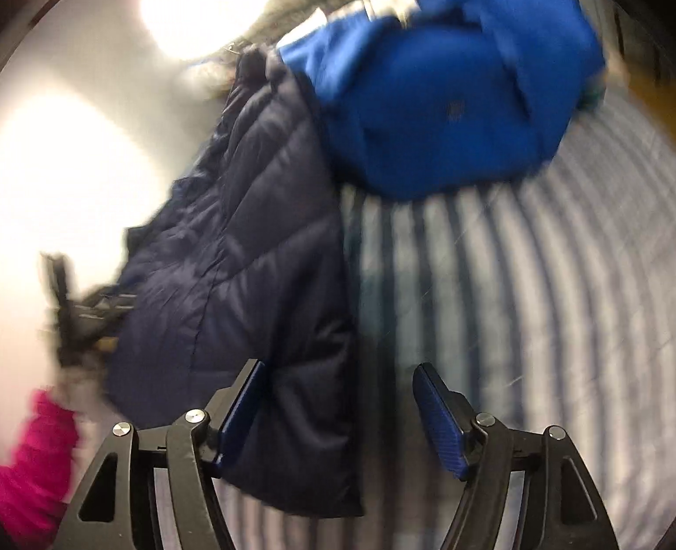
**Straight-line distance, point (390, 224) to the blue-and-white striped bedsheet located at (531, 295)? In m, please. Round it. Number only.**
0.10

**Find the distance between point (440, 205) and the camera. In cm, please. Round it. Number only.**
16

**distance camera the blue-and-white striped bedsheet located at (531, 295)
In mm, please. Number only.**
107

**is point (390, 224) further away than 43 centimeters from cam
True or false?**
false

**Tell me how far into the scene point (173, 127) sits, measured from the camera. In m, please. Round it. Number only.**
0.72

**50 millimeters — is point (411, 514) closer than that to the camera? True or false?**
false

